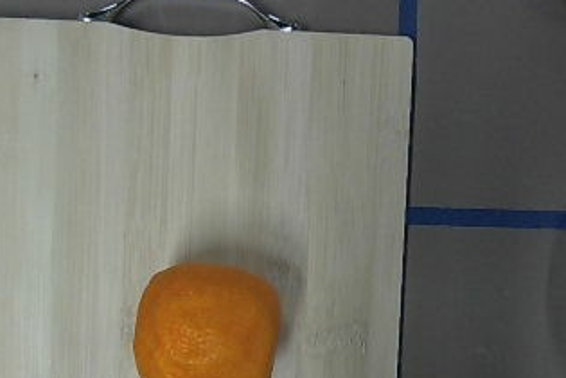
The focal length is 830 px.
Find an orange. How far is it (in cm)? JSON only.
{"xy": [205, 339], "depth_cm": 38.4}
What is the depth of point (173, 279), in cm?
39.9
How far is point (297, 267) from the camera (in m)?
0.451
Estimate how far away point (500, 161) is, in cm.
45.6
